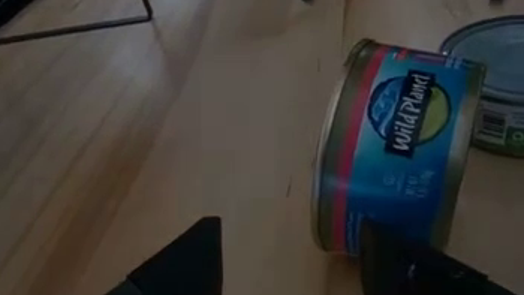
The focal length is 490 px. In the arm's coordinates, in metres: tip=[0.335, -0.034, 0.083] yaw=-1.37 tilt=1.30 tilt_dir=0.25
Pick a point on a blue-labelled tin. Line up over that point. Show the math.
Blue-labelled tin: pixel (393, 148)
Where the gripper would land: below the image
Offset right in the image ~ 0.031 m
Offset up in the image ~ 0.048 m
Image right, in the arm's axes = (cos(yaw), sin(yaw)) = (cos(-1.37), sin(-1.37)) = (0.199, -0.980)
Image up, in the arm's axes = (-sin(yaw), cos(yaw)) = (0.980, 0.199)
Move = offset right * image right + offset up * image up = 0.031 * (0.199, -0.980) + 0.048 * (0.980, 0.199) = (0.053, -0.021) m
Goal = tip + move = (0.335, -0.034) + (0.053, -0.021) = (0.388, -0.055) m
Length of the move = sqrt(0.053**2 + (-0.021)**2) = 0.057 m
Lined up before the move (within 0.02 m)? 0.057 >= 0.02, so no
